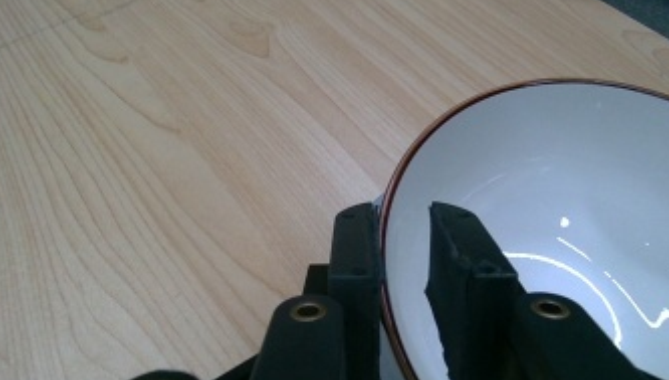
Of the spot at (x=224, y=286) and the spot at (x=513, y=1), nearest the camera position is the spot at (x=224, y=286).
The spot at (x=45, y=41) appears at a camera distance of 26.0 centimeters.
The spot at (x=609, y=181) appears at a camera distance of 14.6 centimeters.
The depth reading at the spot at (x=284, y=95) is 22.7 centimeters.
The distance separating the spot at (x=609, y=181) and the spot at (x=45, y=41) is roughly 29.4 centimeters.
